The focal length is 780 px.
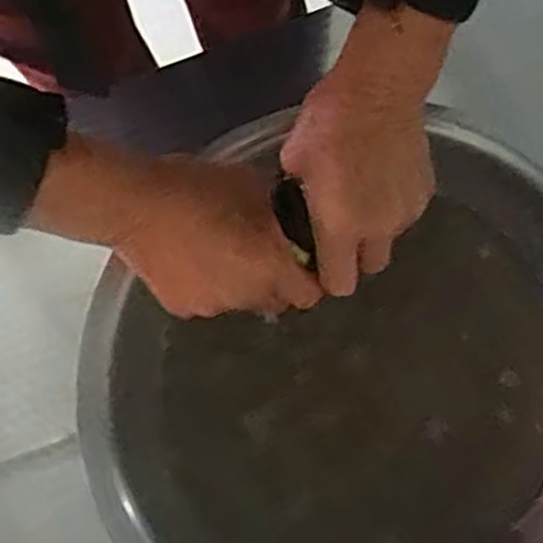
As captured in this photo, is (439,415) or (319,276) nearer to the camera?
(319,276)

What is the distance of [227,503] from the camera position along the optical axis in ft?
1.821

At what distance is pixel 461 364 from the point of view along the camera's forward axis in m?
0.554

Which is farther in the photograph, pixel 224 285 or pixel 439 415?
pixel 439 415

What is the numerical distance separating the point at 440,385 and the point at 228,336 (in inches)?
6.13

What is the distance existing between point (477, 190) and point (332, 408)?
0.186 m

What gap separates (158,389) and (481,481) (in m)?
0.233

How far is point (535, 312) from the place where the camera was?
54.0 centimetres

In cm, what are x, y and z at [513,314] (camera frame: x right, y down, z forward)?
(17.3, 3.1, 54.5)

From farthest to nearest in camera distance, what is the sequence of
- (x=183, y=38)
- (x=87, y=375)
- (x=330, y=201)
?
(x=183, y=38) → (x=87, y=375) → (x=330, y=201)

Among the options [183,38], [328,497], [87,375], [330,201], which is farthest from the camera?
[183,38]

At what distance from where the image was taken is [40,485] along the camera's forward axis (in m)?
0.608

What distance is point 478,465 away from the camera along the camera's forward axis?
1.786 feet

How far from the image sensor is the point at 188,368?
0.569 m

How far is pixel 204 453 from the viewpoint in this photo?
56.2cm

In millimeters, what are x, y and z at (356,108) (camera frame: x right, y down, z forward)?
(44, -85, 399)

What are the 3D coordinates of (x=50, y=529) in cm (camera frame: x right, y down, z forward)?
(-15.6, 18.4, 60.3)

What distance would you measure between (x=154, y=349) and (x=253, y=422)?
87mm

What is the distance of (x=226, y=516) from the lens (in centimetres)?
55.3

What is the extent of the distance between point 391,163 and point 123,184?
139 millimetres

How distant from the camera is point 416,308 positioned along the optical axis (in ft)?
1.847

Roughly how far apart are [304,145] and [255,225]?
0.053 m

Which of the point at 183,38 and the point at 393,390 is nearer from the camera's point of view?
the point at 393,390
